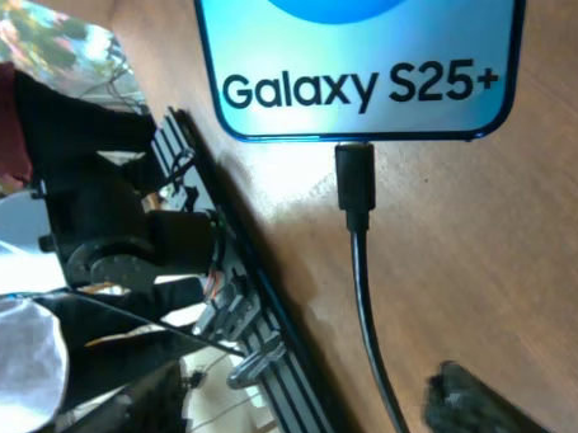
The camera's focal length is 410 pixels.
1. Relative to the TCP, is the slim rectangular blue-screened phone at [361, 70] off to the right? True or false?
true
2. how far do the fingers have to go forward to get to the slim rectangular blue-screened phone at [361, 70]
The slim rectangular blue-screened phone at [361, 70] is 30 millimeters ahead.
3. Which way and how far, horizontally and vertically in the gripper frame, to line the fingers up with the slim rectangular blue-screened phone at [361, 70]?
The alignment correction needed for the slim rectangular blue-screened phone at [361, 70] in the tool frame is 11 millimeters to the right and 65 millimeters up.
